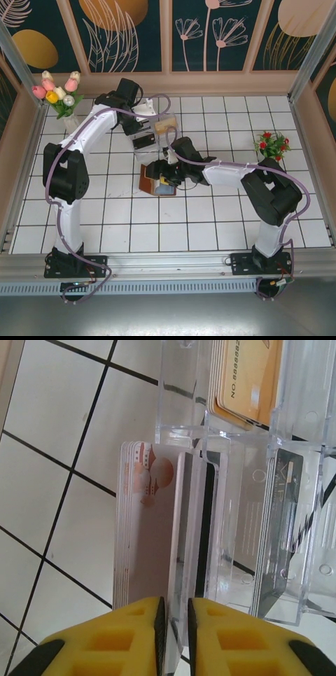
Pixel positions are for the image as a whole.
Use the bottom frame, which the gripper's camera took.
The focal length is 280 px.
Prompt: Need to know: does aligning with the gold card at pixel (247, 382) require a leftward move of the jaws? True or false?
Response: false

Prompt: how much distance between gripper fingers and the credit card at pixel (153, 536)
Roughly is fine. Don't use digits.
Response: three centimetres

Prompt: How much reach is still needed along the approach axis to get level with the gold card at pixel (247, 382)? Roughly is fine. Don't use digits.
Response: six centimetres

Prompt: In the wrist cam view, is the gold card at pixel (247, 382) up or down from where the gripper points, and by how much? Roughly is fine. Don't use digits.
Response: seven centimetres up

